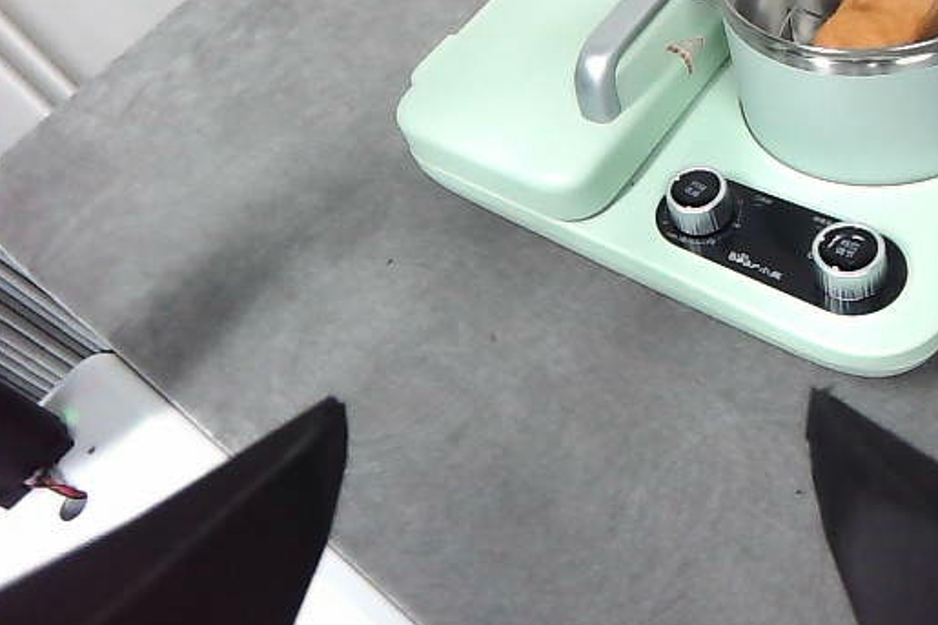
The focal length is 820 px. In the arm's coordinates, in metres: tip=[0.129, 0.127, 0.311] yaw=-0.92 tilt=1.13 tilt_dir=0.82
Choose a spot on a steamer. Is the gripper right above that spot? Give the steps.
Steamer: pixel (882, 64)
Going straight down, the gripper lands: below the picture
Offset right in the picture ≈ 0.090 m
Offset up in the picture ≈ 0.236 m
Picture right, in the arm's axes = (cos(yaw), sin(yaw)) = (cos(-0.92), sin(-0.92)) = (0.606, -0.796)
Picture up, in the arm's axes = (-sin(yaw), cos(yaw)) = (0.796, 0.606)
Move = offset right × picture right + offset up × picture up = 0.090 × (0.606, -0.796) + 0.236 × (0.796, 0.606) = (0.242, 0.071) m
Target = tip + move = (0.129, 0.127) + (0.242, 0.071) = (0.371, 0.198) m
Length of the move = √(0.242² + 0.071²) = 0.252 m
Lined up (within 0.02 m)? 0.252 ≥ 0.02, so no
